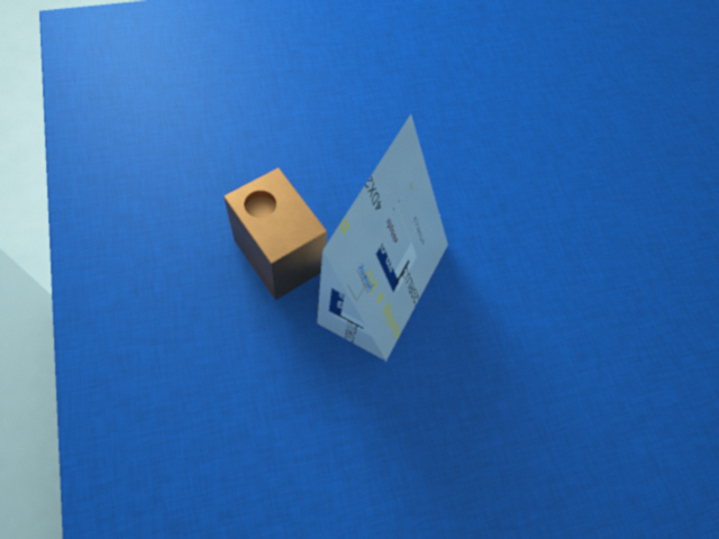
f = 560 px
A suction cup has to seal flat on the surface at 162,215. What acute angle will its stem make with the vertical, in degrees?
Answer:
~0°
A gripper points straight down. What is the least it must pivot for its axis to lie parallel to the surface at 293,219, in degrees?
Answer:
~90°
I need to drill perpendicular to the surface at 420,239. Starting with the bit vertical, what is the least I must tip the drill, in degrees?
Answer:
~65°
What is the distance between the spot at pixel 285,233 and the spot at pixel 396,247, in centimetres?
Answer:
~8 cm
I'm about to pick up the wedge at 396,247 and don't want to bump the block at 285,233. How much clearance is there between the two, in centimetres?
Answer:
~2 cm
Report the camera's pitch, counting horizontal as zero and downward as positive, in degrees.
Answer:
~65°
